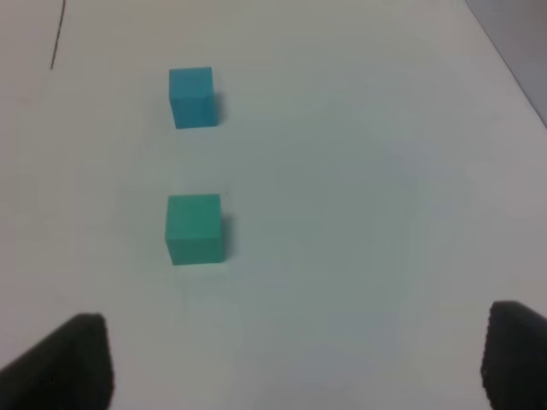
The Euclidean distance from the gripper fingertips to the blue block near 190,96 is 384 mm.
